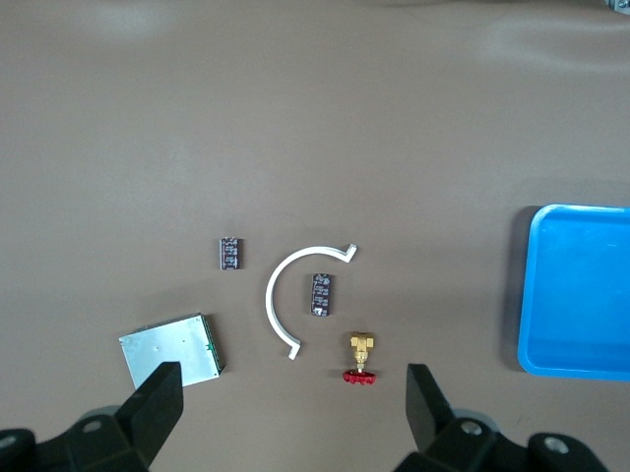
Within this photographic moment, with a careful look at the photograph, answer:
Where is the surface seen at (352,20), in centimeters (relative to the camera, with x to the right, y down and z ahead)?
(5.3, -33.4, 57.4)

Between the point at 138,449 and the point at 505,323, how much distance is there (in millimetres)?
606

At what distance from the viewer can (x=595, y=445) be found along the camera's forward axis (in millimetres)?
618

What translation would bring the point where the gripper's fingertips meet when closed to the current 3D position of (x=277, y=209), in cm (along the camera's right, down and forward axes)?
(-5.3, -10.9, 42.9)

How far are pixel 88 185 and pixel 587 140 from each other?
2.554ft

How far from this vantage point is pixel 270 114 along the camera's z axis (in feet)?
1.915

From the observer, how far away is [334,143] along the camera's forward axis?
0.587 meters

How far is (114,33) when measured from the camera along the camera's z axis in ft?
1.887

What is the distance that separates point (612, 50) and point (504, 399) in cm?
56.7

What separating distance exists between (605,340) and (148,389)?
709 millimetres

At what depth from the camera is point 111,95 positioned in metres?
0.581

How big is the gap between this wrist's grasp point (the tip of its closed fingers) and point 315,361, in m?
0.463

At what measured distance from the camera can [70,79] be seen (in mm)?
579

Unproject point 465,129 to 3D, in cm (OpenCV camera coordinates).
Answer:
(22.6, -17.1, 58.5)

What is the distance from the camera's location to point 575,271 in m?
0.596

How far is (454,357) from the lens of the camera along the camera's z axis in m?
0.608

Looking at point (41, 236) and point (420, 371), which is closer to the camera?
point (420, 371)

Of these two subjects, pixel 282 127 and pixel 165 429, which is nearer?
pixel 165 429

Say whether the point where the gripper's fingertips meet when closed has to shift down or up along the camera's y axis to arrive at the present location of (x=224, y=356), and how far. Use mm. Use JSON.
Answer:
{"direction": "down", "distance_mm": 124}

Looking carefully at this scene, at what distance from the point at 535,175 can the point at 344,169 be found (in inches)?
11.70

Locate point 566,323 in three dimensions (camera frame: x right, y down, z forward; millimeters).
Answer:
(395, 132, 601)

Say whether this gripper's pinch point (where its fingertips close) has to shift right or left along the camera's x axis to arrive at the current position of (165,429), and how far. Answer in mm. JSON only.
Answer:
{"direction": "left", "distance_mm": 45}

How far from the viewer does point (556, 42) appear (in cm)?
57.6

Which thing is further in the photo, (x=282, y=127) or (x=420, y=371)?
(x=282, y=127)

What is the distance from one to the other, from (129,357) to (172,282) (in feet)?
0.414
